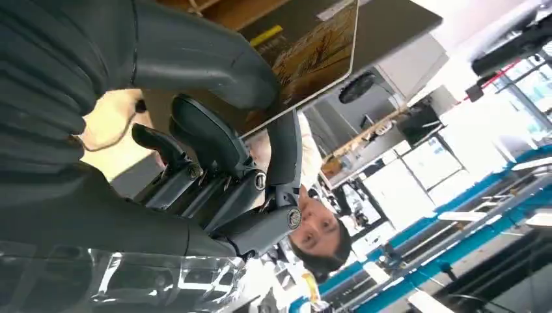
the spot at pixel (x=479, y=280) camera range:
294.5 cm.
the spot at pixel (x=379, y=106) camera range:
270.0 cm.
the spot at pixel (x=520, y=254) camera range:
290.1 cm.
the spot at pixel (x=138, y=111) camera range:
53.8 cm.
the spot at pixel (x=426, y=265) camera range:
382.6 cm.
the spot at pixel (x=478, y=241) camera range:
372.1 cm.
